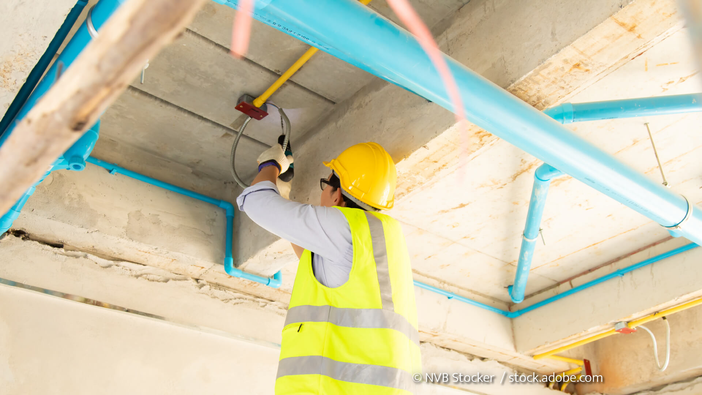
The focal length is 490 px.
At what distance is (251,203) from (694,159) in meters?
2.18

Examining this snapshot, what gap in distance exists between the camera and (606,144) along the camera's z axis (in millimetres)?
2340

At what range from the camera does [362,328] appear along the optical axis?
56.9 inches

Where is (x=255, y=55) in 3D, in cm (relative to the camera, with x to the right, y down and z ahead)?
(-41, -62, 214)

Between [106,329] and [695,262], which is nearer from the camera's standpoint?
[106,329]

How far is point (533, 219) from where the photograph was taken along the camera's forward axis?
8.00 ft

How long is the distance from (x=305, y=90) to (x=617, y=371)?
11.5 ft

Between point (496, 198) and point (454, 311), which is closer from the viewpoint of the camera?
point (496, 198)

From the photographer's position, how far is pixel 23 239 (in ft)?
7.40

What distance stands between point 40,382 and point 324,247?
1401 millimetres

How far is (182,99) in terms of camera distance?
236 cm

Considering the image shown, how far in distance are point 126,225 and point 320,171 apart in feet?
3.20

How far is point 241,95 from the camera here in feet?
7.65

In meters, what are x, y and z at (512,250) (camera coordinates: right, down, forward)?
(1.03, 0.34, 3.12)

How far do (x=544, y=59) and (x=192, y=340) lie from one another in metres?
2.06

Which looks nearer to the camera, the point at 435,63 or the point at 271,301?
the point at 435,63

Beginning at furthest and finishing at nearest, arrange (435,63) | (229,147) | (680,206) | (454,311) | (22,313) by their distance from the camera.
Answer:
(454,311), (229,147), (22,313), (680,206), (435,63)

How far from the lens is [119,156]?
258cm

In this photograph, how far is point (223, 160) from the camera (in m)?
2.71

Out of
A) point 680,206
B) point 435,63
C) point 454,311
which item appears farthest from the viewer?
point 454,311

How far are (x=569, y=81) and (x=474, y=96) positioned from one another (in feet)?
1.43

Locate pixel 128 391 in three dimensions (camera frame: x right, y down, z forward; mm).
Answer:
(-1000, 874, 2215)

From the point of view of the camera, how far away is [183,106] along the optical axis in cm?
240
